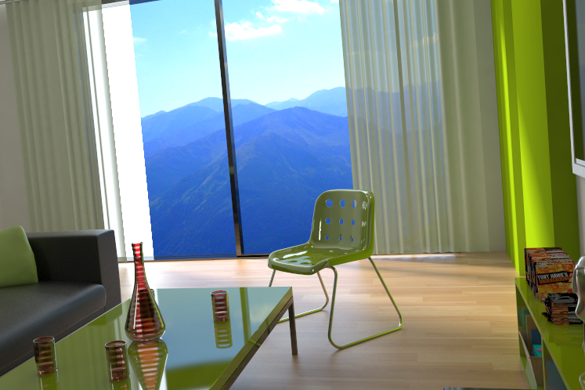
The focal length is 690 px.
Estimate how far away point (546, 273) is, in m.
2.803
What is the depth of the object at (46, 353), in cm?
253.1
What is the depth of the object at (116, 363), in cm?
239.7
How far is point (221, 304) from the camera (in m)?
2.980
